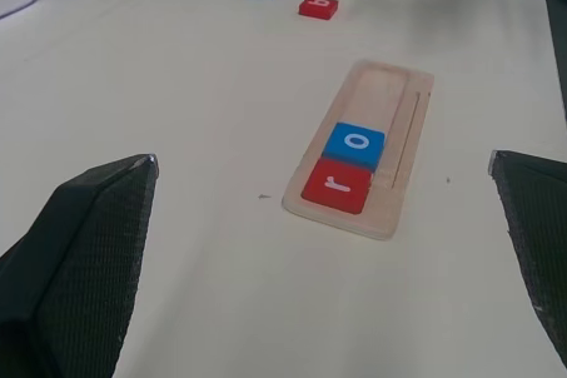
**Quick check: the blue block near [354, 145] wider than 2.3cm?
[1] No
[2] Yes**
2

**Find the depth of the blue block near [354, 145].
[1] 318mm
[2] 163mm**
1

